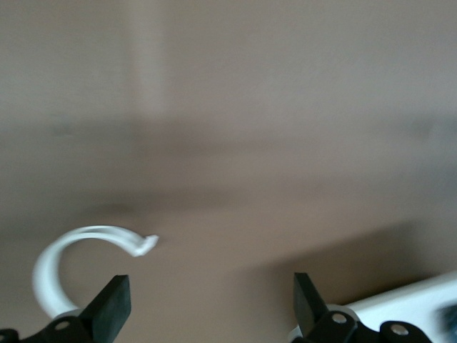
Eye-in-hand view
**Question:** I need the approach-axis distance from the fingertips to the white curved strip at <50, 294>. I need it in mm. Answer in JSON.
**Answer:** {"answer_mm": 230}

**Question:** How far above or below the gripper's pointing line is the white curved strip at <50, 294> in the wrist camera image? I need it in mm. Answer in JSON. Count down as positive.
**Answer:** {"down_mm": 136}

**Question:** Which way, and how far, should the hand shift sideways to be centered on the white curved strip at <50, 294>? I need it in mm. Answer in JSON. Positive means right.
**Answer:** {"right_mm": -257}

